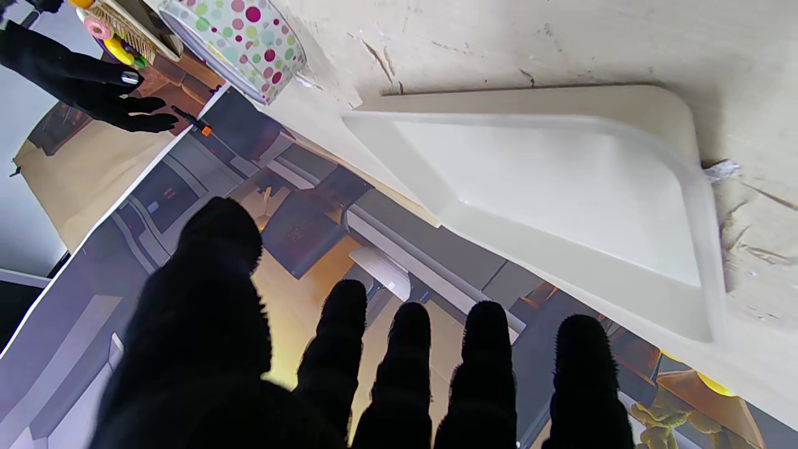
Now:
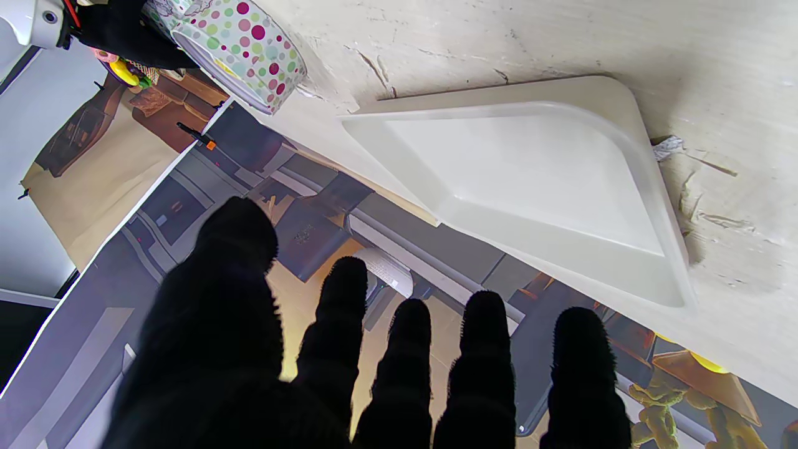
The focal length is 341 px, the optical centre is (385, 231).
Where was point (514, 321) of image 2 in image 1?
[515, 331]
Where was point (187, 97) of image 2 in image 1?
[185, 78]
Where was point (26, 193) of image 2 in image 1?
[18, 171]
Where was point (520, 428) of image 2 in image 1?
[518, 442]
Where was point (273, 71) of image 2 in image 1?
[269, 58]
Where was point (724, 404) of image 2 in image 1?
[730, 428]
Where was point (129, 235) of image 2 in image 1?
[119, 221]
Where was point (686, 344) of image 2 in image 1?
[694, 365]
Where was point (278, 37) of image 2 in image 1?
[275, 21]
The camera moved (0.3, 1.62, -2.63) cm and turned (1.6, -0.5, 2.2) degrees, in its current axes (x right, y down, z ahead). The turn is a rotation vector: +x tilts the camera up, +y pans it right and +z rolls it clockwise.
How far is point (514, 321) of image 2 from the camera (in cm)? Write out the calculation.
Same point in image 1: (515, 331)
Lens distortion: small
Without the rotation = (515, 331) rotated by (-1.6, 0.5, -2.2) degrees = (524, 337)
Shift in y = 337 - 321 = 16 px
Pixels from centre = 337 - 231 = 106 px
Depth = (focal length * move down - pixels from centre * move ahead) / shift = (341 * 1.62 - 106 * (-2.63)) / 16 = (552.42 - (-278.78)) / 16 = 831.2 / 16 = 52.0 cm
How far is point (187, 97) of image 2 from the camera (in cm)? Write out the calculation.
Same point in image 1: (185, 78)
Lens distortion: small
Without the rotation = (185, 78) rotated by (-1.6, 0.5, -2.2) degrees = (186, 98)
Shift in x = 186 - 187 = -1 px, too small to triangulate
Depth ~ 250.8 cm
